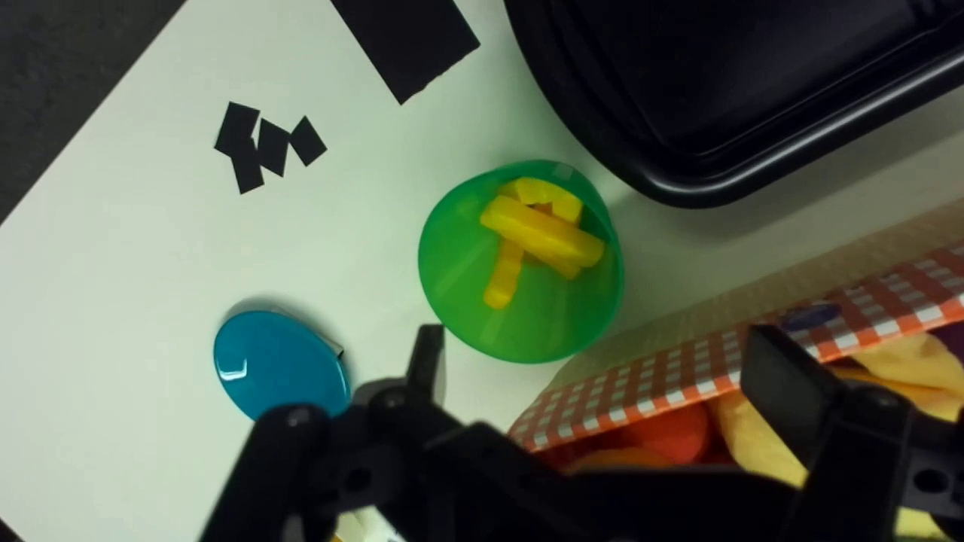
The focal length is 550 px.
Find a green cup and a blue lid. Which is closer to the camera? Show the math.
Green cup: at (557, 315), depth ≈ 24.4 cm
Blue lid: at (276, 362), depth ≈ 35.9 cm
Comparison: 24.4 < 35.9
Answer: green cup
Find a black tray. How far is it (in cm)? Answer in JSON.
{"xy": [708, 91], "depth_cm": 23.4}
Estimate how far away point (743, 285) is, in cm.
26.7
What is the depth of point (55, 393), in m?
0.441
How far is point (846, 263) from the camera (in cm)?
22.9
